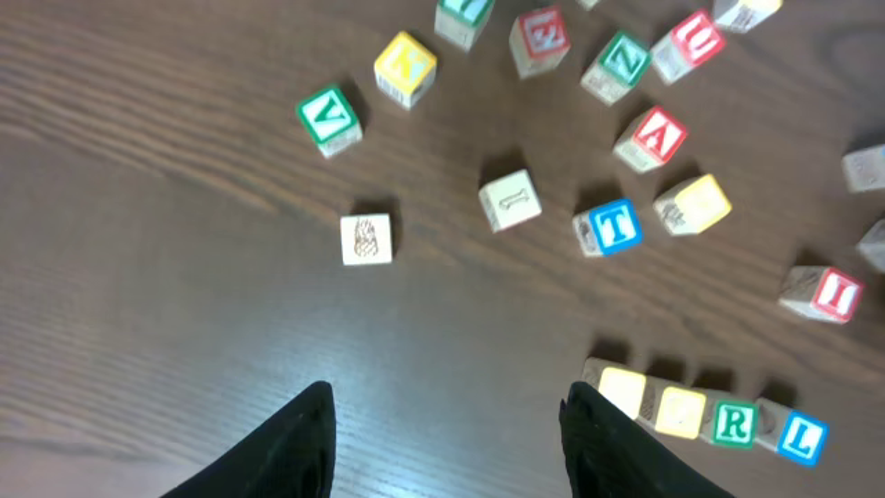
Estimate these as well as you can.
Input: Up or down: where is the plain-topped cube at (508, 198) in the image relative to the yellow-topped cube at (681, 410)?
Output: up
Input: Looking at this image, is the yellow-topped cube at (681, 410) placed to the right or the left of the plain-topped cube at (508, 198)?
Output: right
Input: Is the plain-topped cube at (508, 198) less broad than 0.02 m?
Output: No
